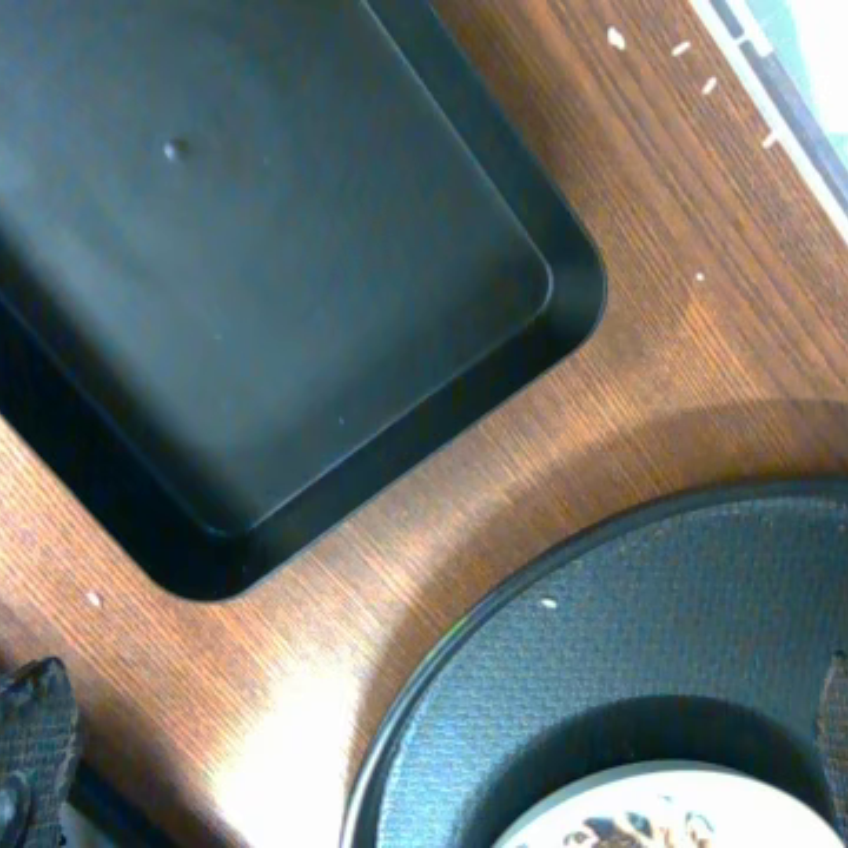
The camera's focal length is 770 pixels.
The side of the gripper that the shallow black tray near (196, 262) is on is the left.
